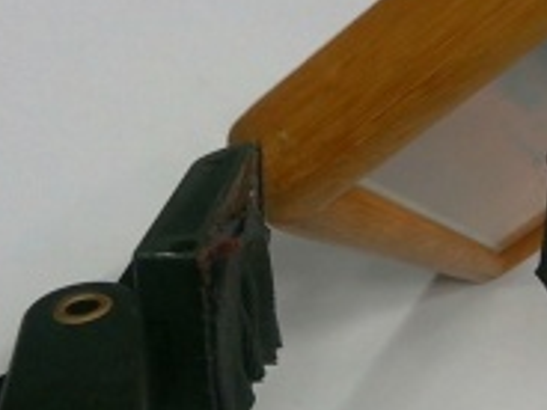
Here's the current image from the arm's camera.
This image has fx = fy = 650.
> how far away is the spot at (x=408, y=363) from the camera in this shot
The range from the camera to the spot at (x=408, y=363) is 221 millimeters.
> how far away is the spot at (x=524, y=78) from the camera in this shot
The range from the camera to the spot at (x=524, y=78) is 119 millimeters.
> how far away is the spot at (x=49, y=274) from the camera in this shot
The range from the camera to the spot at (x=49, y=274) is 221 millimeters.
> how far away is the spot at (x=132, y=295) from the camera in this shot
The range from the camera to the spot at (x=132, y=295) is 72 millimeters.
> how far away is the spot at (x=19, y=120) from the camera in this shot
The range from the camera to the spot at (x=19, y=120) is 263 millimeters.
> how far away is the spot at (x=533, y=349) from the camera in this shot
The range from the camera to the spot at (x=533, y=349) is 235 millimeters.
